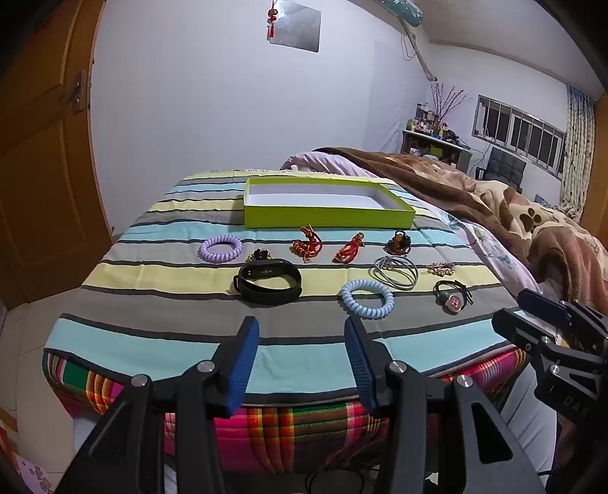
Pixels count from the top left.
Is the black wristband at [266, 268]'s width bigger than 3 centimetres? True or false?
True
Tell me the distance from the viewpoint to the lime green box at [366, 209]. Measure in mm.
Around 335 millimetres.
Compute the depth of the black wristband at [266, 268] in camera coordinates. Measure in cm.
Approximately 24.3 centimetres.
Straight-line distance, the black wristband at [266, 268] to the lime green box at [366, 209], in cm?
I'd say 18.3 centimetres.
